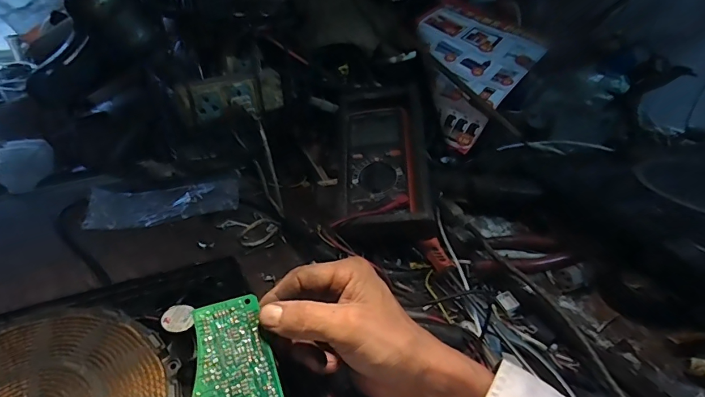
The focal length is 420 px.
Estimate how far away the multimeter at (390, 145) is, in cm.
53.7
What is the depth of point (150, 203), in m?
0.526
